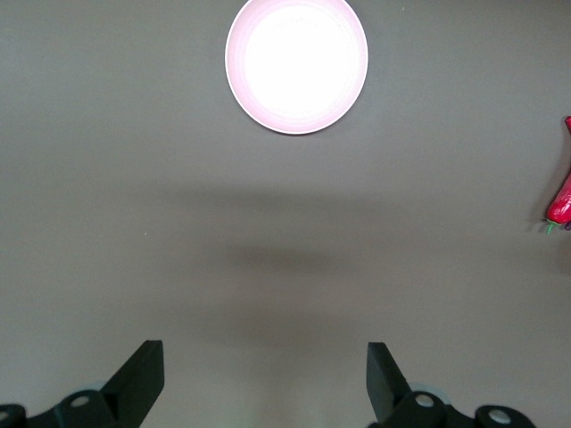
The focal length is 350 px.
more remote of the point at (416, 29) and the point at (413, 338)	point at (413, 338)
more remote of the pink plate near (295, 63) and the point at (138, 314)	point at (138, 314)
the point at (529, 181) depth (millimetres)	528
